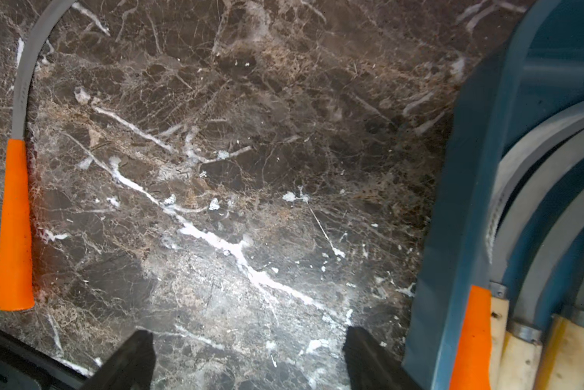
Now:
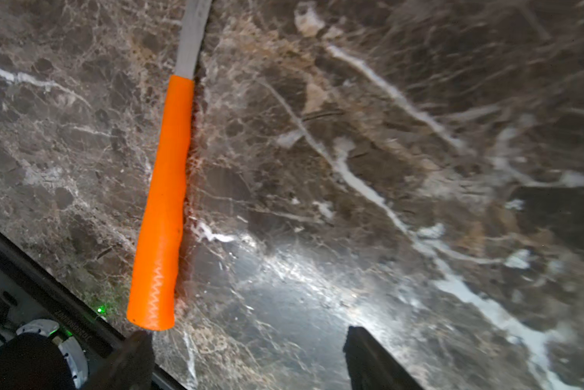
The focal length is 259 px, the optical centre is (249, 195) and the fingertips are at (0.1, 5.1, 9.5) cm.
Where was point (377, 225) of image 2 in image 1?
[143, 204]
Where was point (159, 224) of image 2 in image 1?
[9, 234]
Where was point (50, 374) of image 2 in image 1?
out of view
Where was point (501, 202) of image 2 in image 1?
[197, 174]
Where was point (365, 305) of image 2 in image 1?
[149, 257]
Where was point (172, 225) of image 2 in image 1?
[19, 234]
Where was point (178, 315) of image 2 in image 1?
[42, 303]
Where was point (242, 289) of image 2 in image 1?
[78, 269]
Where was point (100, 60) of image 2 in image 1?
out of view
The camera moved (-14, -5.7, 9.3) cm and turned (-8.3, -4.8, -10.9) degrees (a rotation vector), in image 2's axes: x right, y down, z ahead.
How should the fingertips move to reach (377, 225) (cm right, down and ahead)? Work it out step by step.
Match in image 1: (143, 204)
Lens distortion: small
With the camera's turn undone = (143, 204) rotated by (8.3, 4.8, 10.9) degrees = (170, 149)
Disparity in x = 170 − 377 = -207 px
Pixels from centre = 170 − 249 = -79 px
Depth = (focal length × move right − pixels from centre × move ahead) ÷ disparity = (259 × (-14) − (-79) × 9.3) ÷ (-207) = (-3626 − (-734.7)) ÷ (-207) = -2891.3 ÷ (-207) = 14.0 cm
Right of the camera = (x − centre x) × depth ÷ focal length = (377 − 249) × 14.0 ÷ 259 = 6.9 cm
Down from the camera = (y − centre y) × depth ÷ focal length = (225 − 195) × 14.0 ÷ 259 = 1.6 cm
Offset = (right, down, depth) − fingertips = (6.9, 1.6, 14.0) − (0.1, 5.1, 9.5) = (6.8, -3.5, 4.5) cm
Between the fingers? no
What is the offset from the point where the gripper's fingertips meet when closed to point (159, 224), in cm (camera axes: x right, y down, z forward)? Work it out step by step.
Match in image 1: (9, 234)
Lens distortion: small
With the camera's turn undone = (9, 234) rotated by (8.3, 4.8, 10.9) degrees = (47, 154)
Disparity in x = 47 − 159 = -112 px
Pixels from centre = 47 − 249 = -202 px
Depth = (focal length × move right − pixels from centre × move ahead) ÷ disparity = (259 × (-14) − (-202) × 9.3) ÷ (-112) = (-3626 − (-1878.6)) ÷ (-112) = -1747.4 ÷ (-112) = 15.6 cm
Right of the camera = (x − centre x) × depth ÷ focal length = (159 − 249) × 15.6 ÷ 259 = -5.4 cm
Down from the camera = (y − centre y) × depth ÷ focal length = (224 − 195) × 15.6 ÷ 259 = 1.7 cm
Offset = (right, down, depth) − fingertips = (-5.4, 1.7, 15.6) − (0.1, 5.1, 9.5) = (-5.5, -3.4, 6.1) cm
Between the fingers? no
